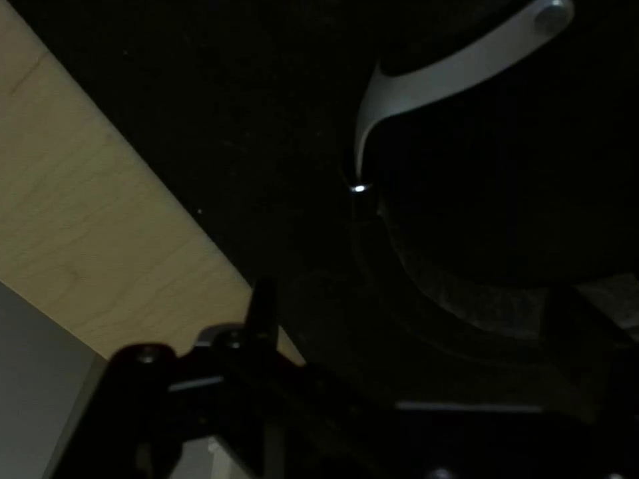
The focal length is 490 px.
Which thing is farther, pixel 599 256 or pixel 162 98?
pixel 599 256

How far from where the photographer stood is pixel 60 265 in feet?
0.897

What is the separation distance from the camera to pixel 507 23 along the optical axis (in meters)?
0.113

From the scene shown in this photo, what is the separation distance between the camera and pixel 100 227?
25.9 centimetres

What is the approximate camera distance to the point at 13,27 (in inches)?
7.86

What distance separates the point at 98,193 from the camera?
0.246 metres

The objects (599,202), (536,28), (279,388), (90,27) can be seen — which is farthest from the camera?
(599,202)

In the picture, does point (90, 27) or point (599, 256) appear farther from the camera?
point (599, 256)

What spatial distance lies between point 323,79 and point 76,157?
0.123m

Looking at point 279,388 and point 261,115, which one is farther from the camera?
point 261,115

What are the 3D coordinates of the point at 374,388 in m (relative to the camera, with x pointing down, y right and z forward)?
(0.102, 0.038, 0.333)

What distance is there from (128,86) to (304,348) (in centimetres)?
18.2

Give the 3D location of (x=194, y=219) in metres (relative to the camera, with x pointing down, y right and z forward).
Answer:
(-0.010, -0.064, 0.252)

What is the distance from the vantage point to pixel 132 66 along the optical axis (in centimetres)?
20.6

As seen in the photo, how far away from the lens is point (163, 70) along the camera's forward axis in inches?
8.17

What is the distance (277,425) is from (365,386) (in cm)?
25.0

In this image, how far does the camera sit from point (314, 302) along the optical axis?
28.6 cm

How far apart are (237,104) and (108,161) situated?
72mm

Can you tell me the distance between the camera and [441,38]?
0.129m

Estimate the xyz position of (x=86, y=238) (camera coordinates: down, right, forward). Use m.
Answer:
(0.000, -0.125, 0.263)

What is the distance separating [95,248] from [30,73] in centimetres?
9.5

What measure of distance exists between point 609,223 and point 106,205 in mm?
262

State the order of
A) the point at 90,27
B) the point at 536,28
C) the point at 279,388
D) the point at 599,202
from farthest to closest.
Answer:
the point at 599,202, the point at 90,27, the point at 536,28, the point at 279,388
